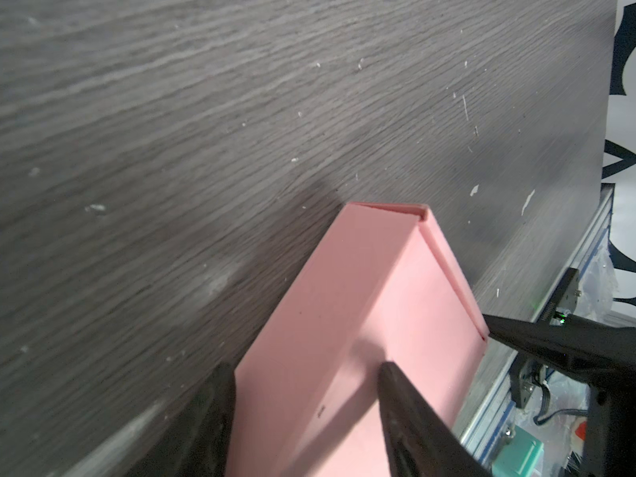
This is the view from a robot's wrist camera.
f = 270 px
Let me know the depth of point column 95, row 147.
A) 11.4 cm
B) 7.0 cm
B) 7.0 cm
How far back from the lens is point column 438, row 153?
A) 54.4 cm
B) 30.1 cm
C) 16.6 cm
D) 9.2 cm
C) 16.6 cm
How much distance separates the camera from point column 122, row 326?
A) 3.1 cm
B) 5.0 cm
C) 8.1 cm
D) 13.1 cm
C) 8.1 cm
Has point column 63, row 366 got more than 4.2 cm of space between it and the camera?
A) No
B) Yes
B) Yes
